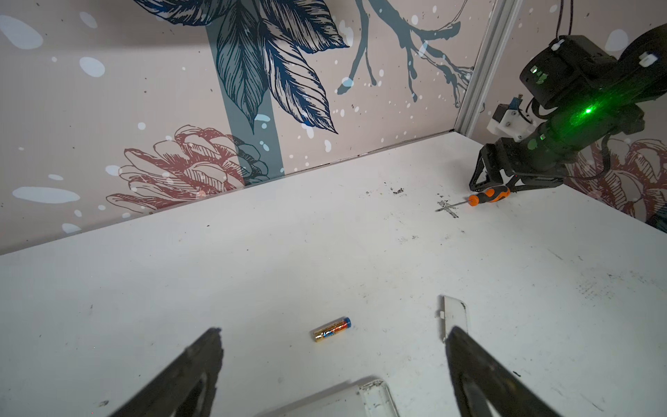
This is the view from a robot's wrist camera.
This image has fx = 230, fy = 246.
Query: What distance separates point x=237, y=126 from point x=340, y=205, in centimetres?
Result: around 23.7 centimetres
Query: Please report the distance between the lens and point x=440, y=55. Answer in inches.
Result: around 22.4 inches
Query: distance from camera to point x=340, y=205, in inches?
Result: around 16.8 inches
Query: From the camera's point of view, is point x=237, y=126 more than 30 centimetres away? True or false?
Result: true
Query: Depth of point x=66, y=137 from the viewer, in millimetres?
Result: around 335 millimetres
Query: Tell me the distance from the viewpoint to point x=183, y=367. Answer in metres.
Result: around 0.072 metres
